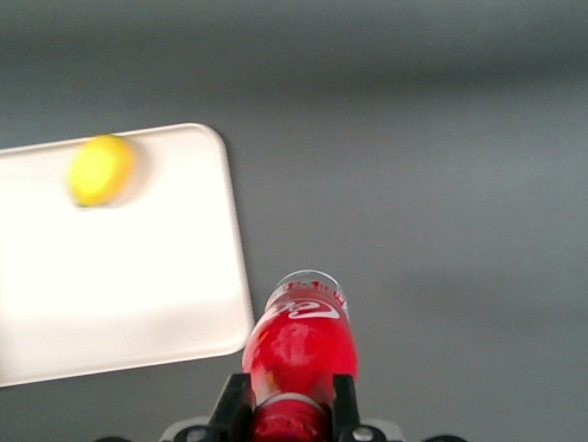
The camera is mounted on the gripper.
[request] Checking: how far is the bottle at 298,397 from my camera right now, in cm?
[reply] 13.5 cm
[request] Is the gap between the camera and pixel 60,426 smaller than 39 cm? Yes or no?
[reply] No
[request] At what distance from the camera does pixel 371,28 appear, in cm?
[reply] 50.5 cm
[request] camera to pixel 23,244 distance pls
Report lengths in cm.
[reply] 51.9 cm
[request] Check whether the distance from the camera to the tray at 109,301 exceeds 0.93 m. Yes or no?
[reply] No
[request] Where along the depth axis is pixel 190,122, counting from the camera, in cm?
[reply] 51.2 cm
